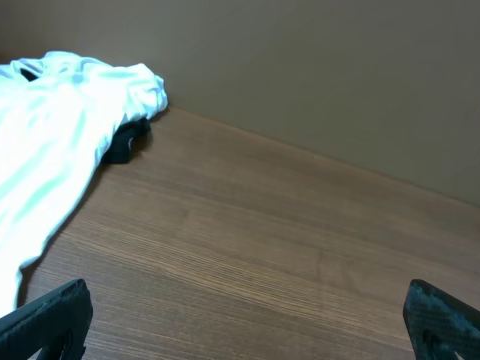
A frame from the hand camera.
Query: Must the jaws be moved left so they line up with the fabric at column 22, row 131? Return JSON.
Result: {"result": true}
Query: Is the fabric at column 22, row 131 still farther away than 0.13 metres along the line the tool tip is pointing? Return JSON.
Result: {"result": true}
